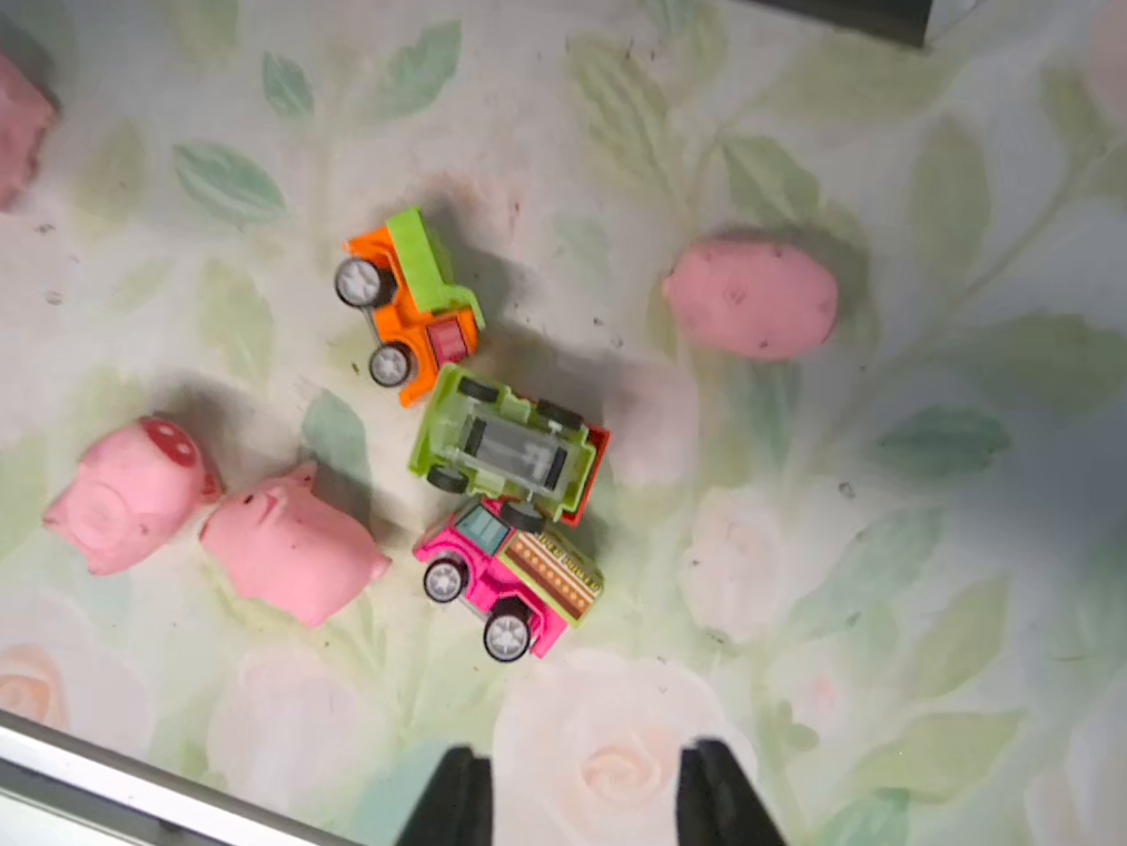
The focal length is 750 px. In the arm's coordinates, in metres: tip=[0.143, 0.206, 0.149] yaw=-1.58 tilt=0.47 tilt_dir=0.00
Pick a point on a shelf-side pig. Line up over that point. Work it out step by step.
Shelf-side pig: at (753, 296)
Spot straight below the gripper: (568, 533)
Offset right in the picture ~ 0.052 m
Offset up in the picture ~ 0.063 m
Picture right, in the arm's axes = (cos(yaw), sin(yaw)) = (cos(-1.58), sin(-1.58)) = (-0.009, -1.000)
Picture up, in the arm's axes = (-sin(yaw), cos(yaw)) = (1.000, -0.009)
Move = offset right * picture right + offset up * picture up = 0.052 * (-0.009, -1.000) + 0.063 * (1.000, -0.009) = (0.063, -0.053) m
New position = tip + move = (0.143, 0.206) + (0.063, -0.053) = (0.206, 0.153) m
Distance to move = sqrt(0.063**2 + (-0.053)**2) = 0.082 m
Lined up before moving (within 0.02 m)? 0.082 >= 0.02, so no
